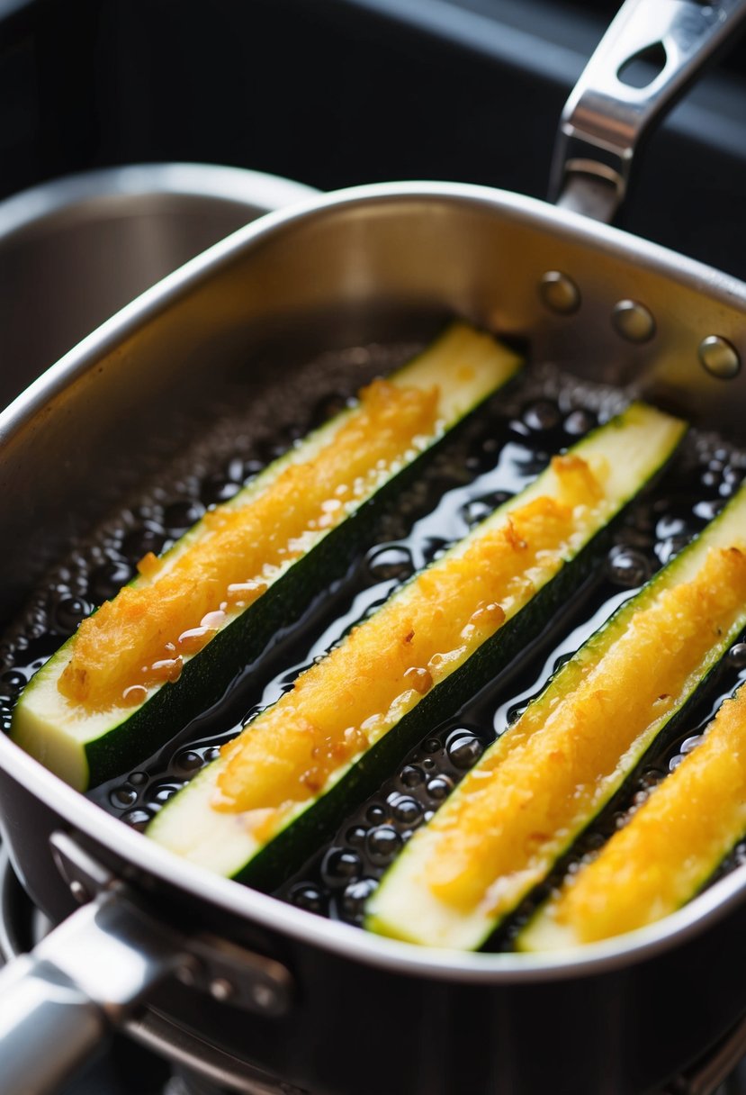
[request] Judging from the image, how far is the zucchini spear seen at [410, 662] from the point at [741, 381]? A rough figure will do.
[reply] 4 in.
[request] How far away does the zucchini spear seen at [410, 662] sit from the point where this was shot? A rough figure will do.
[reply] 16 in.
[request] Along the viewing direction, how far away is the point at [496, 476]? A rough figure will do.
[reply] 18 in.
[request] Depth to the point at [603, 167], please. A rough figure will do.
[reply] 18 in.
